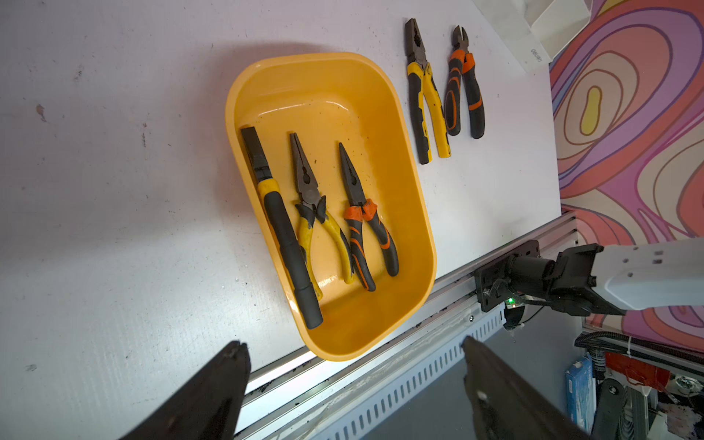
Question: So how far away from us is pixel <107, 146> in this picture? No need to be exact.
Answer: 19 cm.

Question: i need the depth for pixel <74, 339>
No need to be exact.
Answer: 18 cm.

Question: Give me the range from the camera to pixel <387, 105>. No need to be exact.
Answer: 25 cm.

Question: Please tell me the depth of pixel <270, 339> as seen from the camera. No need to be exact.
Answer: 25 cm.

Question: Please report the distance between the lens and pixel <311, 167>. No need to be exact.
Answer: 27 cm.

